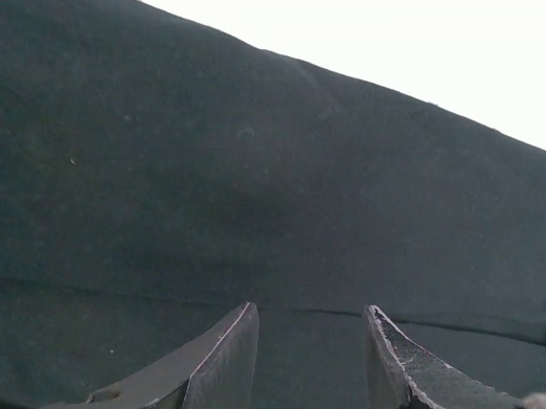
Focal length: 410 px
- I want to know the distance between the gripper fingertips and the black cloth @ 185,173. I need it in centimetres.
- 8.7 centimetres
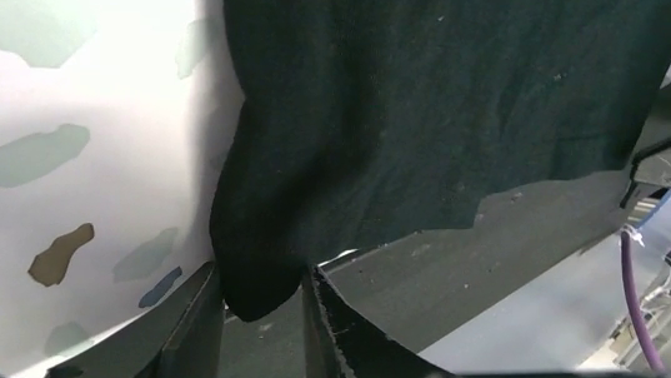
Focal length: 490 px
- I want to know the distance between the gripper fingertips and the black cloth @ 445,46. I need it in centimetres.
- 8.6 centimetres
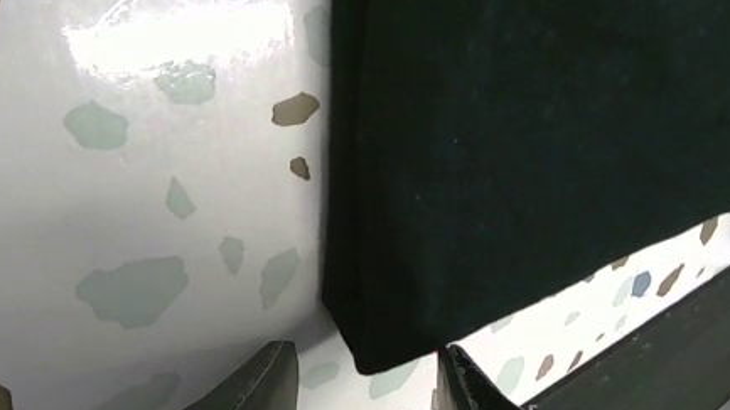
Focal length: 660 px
- I want to know the distance between the gripper fingertips and the black cloth @ 597,32. I need it in centimetres.
- 9.7 centimetres
